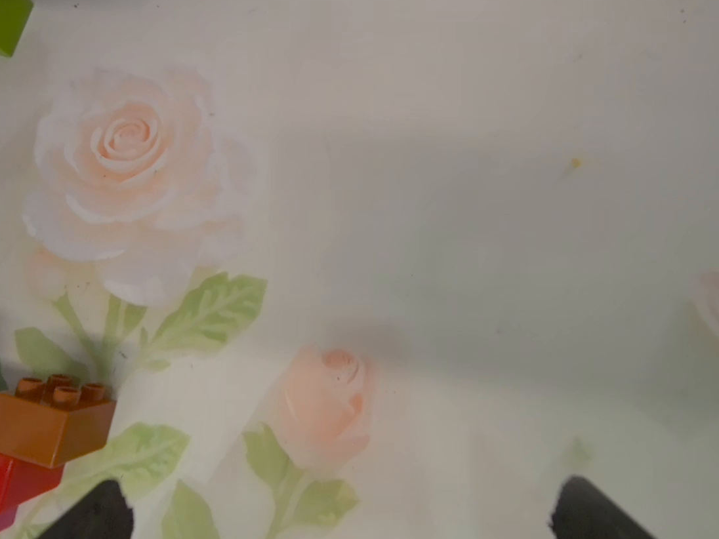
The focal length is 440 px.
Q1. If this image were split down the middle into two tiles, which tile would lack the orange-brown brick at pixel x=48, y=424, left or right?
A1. right

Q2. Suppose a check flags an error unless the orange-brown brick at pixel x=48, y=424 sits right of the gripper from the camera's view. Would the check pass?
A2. no

